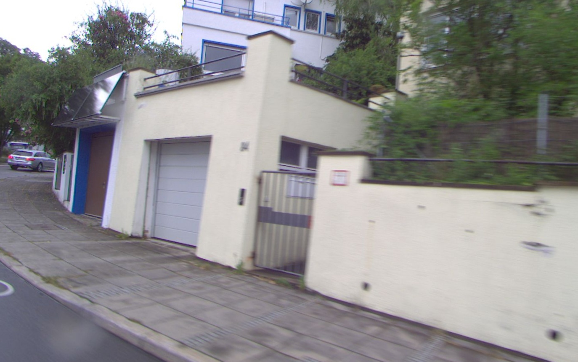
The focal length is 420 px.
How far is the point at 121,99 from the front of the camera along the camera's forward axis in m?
10.00

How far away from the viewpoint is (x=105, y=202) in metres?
9.92

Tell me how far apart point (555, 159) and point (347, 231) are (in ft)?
8.30

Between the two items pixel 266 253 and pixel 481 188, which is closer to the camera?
pixel 481 188

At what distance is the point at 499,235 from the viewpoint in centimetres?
432

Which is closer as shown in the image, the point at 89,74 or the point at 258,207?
the point at 258,207

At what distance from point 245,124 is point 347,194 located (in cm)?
234

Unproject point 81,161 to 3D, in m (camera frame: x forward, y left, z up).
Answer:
(12.08, 5.75, 0.53)

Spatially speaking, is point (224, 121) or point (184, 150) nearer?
point (224, 121)

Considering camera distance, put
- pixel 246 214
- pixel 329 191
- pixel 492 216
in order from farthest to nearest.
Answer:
pixel 246 214 > pixel 329 191 > pixel 492 216

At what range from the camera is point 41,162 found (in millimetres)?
31044

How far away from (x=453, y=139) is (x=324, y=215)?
1.94 meters

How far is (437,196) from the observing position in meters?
4.75

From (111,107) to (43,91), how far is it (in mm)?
3548

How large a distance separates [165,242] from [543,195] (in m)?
7.13

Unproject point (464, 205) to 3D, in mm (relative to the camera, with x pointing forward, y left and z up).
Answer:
(4577, -1995, -268)

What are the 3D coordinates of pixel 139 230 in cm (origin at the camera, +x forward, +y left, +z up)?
(904, 315, -102)

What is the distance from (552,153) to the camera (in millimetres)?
4466

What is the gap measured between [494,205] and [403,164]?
1221 mm

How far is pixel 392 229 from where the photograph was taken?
503 centimetres

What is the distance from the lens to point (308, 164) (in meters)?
7.66

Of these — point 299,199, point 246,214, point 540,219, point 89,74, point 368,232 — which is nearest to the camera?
point 540,219

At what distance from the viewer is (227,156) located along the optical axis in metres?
7.10
